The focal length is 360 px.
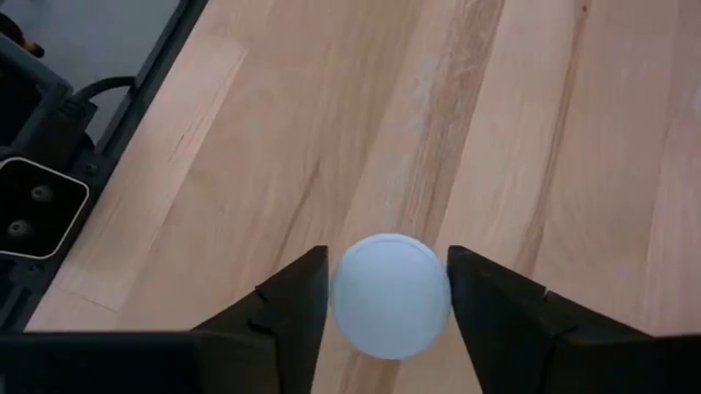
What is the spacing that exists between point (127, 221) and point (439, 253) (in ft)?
0.55

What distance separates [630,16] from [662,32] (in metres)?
0.02

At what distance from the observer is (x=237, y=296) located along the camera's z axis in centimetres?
17.5

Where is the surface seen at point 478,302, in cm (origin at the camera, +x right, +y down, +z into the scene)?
(3.0, 2.5, 8.5)

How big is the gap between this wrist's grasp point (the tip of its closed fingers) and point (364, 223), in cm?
7.1

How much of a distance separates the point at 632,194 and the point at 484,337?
0.14 m

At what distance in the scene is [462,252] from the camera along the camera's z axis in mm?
100

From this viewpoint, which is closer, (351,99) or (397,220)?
(397,220)

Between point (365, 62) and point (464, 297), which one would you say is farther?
point (365, 62)

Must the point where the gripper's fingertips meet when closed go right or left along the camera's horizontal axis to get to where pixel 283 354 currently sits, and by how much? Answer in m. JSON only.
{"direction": "left", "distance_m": 0.023}

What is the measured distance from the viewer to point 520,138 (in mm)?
185

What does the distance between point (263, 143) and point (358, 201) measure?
6.4 centimetres

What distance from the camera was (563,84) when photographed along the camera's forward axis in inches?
7.58

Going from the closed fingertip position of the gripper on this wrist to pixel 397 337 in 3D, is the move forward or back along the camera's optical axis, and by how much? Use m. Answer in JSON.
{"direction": "back", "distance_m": 0.022}

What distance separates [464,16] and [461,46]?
0.02 meters

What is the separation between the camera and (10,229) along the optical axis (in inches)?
6.30

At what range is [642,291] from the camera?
15.9 cm

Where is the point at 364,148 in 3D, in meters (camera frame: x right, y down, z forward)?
(0.006, -0.028, 0.192)

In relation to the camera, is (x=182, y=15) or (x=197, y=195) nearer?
(x=197, y=195)

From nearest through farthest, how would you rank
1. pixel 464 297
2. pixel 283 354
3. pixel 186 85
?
pixel 283 354 → pixel 464 297 → pixel 186 85

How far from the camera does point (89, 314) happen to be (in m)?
0.18

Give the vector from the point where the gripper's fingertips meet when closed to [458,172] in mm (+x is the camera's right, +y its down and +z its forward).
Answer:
(44, -33, 74)

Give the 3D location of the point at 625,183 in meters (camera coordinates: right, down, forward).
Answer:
(0.134, -0.008, 0.174)

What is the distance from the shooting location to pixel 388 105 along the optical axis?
0.20 metres

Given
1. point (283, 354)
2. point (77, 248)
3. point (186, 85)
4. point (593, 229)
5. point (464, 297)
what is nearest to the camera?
point (283, 354)

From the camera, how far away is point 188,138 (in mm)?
205

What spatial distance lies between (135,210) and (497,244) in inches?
7.51
